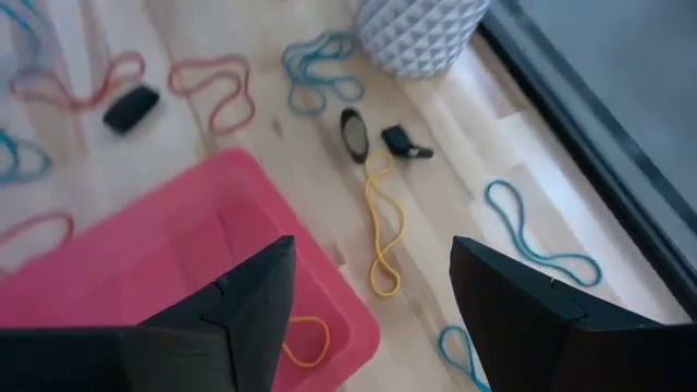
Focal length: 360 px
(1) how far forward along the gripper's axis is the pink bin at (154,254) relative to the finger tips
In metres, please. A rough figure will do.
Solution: 0.17 meters
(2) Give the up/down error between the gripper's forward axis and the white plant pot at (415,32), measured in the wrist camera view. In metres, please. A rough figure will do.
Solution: Up 0.08 meters
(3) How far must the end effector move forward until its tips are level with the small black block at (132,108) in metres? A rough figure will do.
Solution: 0.24 meters
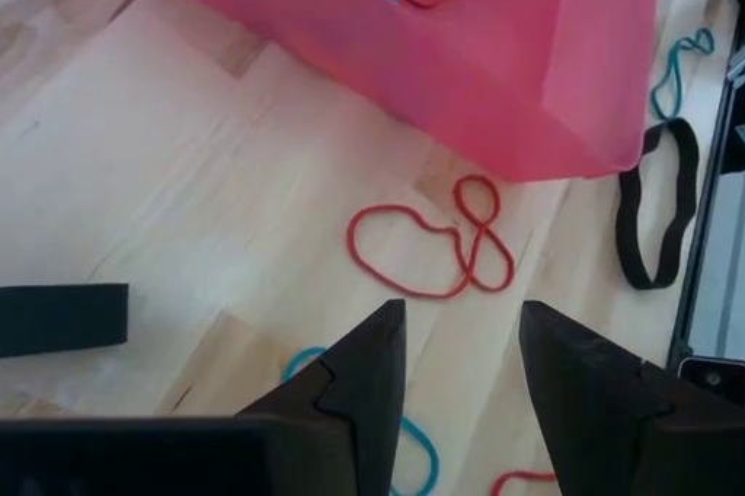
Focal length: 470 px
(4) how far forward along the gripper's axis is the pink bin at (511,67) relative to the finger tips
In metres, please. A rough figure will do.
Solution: 0.20 meters
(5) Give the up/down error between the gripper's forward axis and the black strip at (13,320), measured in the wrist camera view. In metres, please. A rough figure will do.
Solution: Down 0.01 meters
